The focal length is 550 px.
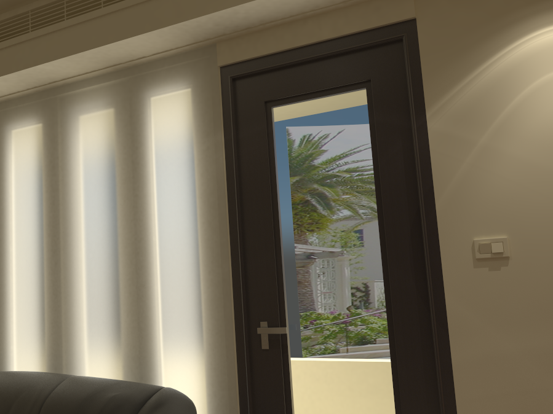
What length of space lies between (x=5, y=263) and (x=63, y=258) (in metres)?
0.49

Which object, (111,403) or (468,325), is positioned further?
(111,403)

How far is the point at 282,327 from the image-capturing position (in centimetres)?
258

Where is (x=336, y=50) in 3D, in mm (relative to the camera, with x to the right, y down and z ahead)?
(285, -740, 2582)

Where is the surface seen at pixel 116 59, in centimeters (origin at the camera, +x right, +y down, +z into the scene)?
(-89, -82, 299)

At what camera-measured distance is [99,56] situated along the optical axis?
292 centimetres

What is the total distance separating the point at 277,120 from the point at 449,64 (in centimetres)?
85

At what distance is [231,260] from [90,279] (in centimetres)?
91

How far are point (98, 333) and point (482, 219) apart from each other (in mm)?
2096

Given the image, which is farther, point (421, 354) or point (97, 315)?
point (97, 315)

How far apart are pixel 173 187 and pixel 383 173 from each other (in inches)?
43.9

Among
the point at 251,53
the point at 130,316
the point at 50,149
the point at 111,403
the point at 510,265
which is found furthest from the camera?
the point at 50,149

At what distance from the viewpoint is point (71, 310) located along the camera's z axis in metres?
3.12

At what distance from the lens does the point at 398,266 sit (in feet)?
7.93

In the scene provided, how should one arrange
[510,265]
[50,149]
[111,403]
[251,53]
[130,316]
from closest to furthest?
[510,265]
[111,403]
[251,53]
[130,316]
[50,149]

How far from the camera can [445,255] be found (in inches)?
91.3

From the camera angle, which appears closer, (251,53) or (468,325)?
(468,325)

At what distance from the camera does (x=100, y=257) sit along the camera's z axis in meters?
3.06

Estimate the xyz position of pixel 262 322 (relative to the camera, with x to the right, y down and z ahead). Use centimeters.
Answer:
(-7, 56, 266)

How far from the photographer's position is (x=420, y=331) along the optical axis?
2.36 meters

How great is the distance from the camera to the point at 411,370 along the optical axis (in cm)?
236

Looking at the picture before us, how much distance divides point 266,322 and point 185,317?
443 mm

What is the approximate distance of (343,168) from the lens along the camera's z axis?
2589mm
